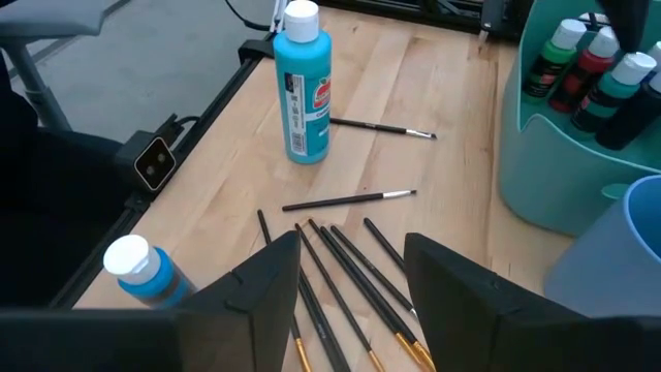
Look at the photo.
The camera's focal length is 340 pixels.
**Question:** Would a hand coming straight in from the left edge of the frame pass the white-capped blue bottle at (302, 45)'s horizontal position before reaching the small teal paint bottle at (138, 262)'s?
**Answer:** No.

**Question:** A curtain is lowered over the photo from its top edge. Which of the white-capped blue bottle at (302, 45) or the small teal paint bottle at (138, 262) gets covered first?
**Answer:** The white-capped blue bottle.

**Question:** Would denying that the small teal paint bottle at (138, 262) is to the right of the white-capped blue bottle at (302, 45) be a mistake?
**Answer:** No.

